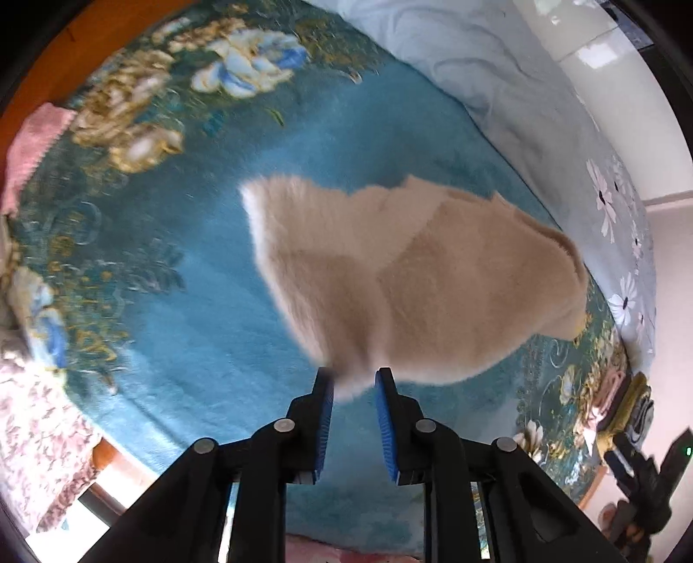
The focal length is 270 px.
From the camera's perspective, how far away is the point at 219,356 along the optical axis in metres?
0.180

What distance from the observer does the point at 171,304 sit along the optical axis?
0.568 feet

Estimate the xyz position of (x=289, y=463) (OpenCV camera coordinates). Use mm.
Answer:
(-16, 47, 63)

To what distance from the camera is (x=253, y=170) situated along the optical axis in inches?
7.37

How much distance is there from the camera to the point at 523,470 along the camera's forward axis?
0.051 metres

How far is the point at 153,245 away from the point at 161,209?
0.101ft

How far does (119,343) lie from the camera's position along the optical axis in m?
0.163

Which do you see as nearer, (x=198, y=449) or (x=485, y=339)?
(x=198, y=449)

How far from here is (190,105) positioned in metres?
0.172

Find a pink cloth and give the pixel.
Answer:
(30, 143)

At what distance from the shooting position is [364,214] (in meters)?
0.195

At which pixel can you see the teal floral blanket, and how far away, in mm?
(151,225), 169 mm

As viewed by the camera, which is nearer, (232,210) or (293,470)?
(293,470)

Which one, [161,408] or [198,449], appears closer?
[198,449]

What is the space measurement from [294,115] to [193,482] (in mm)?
257

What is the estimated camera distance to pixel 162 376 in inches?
6.67

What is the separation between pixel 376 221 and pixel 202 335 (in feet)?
0.514

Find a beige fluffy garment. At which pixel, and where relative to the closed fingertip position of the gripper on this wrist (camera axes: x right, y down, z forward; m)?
(412, 282), offset (0.047, -0.044, 0.057)

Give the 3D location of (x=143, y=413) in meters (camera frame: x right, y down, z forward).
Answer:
(-0.177, 0.103, 0.164)

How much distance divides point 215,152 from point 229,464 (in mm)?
220
